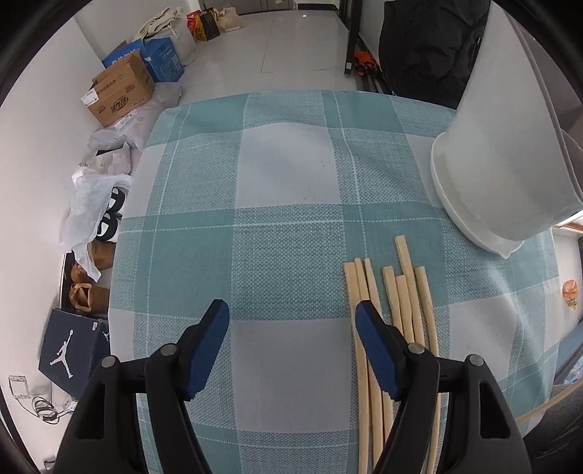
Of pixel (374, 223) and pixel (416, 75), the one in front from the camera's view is pixel (374, 223).
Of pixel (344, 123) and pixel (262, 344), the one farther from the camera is pixel (344, 123).
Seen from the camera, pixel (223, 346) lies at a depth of five inches.
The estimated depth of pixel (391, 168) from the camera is six inches.
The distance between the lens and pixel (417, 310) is five inches.
